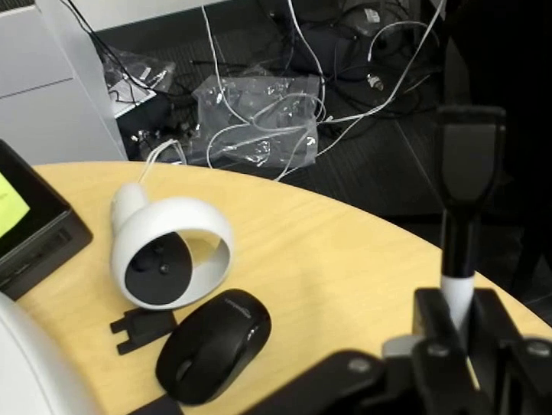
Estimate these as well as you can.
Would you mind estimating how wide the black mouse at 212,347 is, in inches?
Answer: 2.3in
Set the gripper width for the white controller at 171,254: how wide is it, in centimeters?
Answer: Best guess: 9.4cm.
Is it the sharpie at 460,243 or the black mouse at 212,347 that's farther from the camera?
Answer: The more distant is the black mouse.
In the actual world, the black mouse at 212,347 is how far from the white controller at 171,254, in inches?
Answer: roughly 3.6in
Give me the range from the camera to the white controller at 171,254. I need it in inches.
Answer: Close to 17.9in.
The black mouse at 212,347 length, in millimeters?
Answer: It comes to about 96mm.
